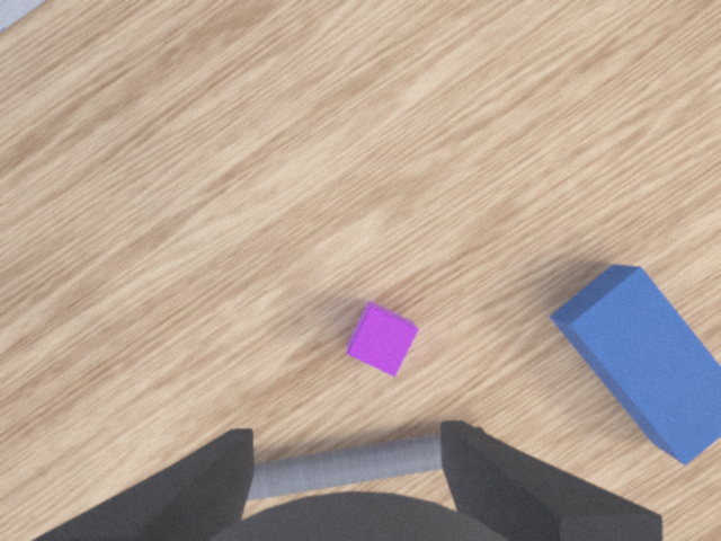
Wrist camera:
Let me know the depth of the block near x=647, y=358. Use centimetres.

Approx. 24 centimetres.

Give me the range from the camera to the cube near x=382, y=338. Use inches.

Approx. 9 inches.

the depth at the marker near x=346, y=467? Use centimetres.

Approx. 25 centimetres.

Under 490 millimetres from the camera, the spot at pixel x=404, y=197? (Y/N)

Y.

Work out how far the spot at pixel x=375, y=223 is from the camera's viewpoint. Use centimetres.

Approx. 26 centimetres.

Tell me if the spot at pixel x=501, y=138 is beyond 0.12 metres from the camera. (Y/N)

Y.

